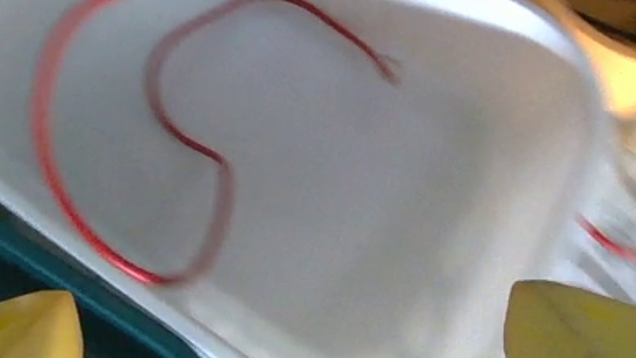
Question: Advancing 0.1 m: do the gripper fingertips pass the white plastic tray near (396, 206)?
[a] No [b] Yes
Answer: [a]

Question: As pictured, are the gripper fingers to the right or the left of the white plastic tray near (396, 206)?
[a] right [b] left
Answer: [b]

